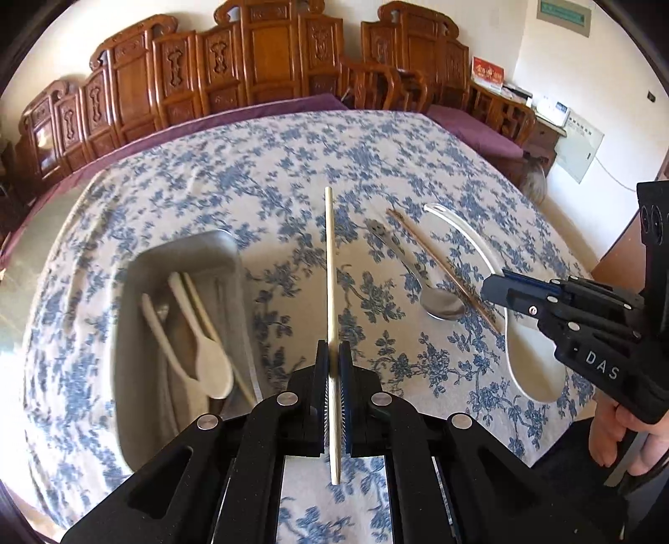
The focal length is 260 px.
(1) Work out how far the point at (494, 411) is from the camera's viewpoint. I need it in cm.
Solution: 18.4 cm
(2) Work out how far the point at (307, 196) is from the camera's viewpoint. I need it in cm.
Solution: 33.9 cm
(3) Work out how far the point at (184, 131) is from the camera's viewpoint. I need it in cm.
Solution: 80.1 cm
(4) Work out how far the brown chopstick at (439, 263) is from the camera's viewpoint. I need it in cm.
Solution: 27.8 cm
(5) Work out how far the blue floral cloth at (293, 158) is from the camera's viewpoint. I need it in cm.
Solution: 40.3 cm
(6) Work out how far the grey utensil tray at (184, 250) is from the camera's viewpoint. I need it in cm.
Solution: 22.6 cm
